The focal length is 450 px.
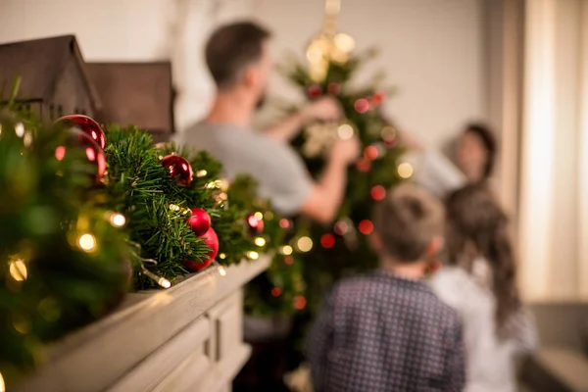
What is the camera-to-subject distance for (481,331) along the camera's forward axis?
1910 mm

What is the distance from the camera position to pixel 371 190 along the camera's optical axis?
2.27m

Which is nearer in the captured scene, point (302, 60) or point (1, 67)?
point (1, 67)

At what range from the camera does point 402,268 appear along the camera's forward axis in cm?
158

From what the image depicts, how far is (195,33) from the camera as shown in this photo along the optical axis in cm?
238

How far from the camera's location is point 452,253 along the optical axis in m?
2.20

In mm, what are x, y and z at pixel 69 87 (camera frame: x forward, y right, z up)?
(792, -396, 191)

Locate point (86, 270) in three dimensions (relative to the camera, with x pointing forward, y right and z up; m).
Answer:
(0.33, -0.15, -0.06)

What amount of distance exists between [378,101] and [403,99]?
1.25m

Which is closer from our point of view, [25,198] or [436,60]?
[25,198]

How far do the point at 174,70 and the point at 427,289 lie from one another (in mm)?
1494

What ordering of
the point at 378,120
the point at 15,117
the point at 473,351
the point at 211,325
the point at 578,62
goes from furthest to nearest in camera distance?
the point at 578,62 → the point at 378,120 → the point at 473,351 → the point at 211,325 → the point at 15,117

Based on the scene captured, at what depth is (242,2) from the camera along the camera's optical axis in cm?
323

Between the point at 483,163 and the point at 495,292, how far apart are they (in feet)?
3.58

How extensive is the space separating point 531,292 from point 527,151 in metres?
0.96

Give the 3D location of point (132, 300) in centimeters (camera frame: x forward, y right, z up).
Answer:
(47, -17, -11)

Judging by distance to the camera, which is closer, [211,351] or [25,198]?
[25,198]

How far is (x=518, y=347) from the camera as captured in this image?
224 centimetres

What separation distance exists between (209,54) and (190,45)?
784mm

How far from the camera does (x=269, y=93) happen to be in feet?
11.4

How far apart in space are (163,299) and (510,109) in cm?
308

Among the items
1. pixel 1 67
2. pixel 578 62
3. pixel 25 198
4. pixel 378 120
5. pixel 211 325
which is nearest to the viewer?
pixel 25 198

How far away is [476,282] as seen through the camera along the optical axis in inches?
79.9
